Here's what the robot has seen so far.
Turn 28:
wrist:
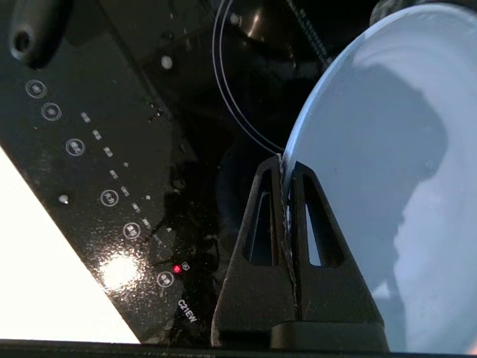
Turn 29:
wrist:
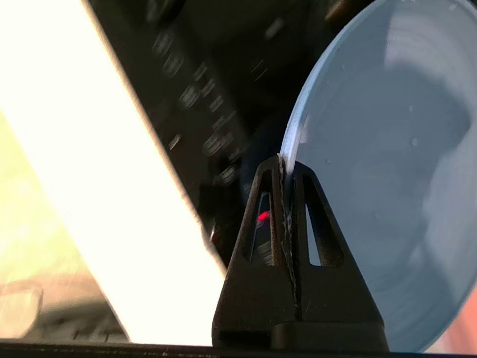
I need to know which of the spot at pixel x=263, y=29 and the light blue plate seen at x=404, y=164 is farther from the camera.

The spot at pixel x=263, y=29

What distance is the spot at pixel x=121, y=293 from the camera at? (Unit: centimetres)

29.2 cm

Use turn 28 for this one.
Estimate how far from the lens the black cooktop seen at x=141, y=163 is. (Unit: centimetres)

25.4 cm

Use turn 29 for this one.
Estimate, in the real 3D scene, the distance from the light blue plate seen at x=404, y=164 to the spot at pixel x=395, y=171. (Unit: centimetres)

0.7 cm

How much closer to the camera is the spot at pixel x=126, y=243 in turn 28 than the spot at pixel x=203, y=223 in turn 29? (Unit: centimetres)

4.0 cm

